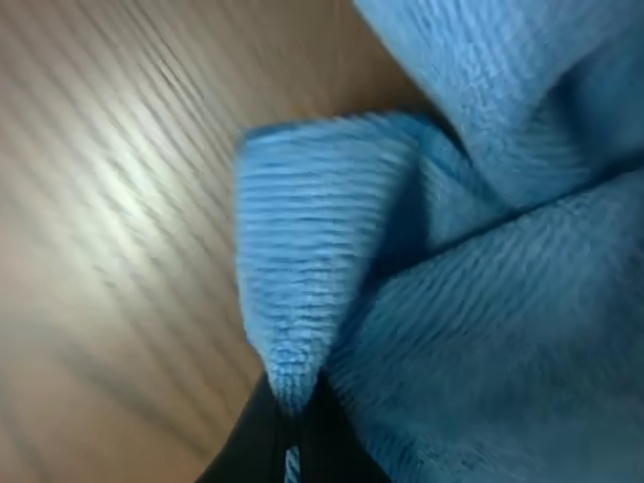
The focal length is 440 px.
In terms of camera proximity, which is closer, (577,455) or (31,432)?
(577,455)

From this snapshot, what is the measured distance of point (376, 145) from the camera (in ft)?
0.313

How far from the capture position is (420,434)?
0.120 metres

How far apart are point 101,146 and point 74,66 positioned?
0.021 m

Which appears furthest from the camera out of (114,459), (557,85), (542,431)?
(114,459)

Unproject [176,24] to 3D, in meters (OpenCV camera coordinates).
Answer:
(-0.035, -0.052, 0.102)

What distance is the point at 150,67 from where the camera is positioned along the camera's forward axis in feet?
0.346

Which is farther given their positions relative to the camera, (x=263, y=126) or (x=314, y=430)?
(x=263, y=126)

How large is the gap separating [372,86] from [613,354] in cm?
9.1

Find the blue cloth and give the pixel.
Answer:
(303,270)

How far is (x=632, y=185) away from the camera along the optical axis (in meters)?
0.105

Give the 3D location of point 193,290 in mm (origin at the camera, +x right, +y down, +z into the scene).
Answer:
(-37, 14, 124)

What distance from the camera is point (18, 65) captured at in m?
0.107

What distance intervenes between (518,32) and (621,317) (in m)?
0.073

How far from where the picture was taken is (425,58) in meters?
0.097

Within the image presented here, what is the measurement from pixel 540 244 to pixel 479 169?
2.3cm

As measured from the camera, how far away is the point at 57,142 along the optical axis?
113 millimetres

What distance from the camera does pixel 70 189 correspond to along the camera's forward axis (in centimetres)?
11.7
